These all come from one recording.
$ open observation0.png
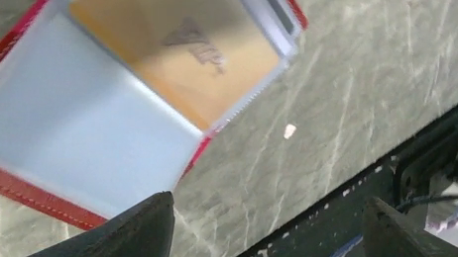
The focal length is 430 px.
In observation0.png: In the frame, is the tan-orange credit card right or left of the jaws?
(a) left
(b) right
a
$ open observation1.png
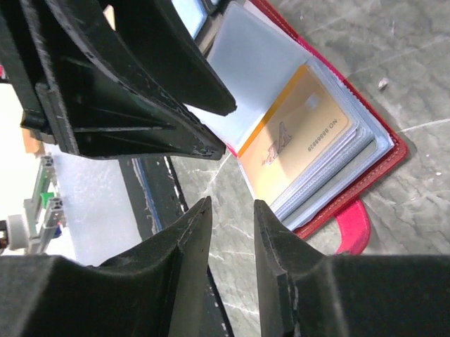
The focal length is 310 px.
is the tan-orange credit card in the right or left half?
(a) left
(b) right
b
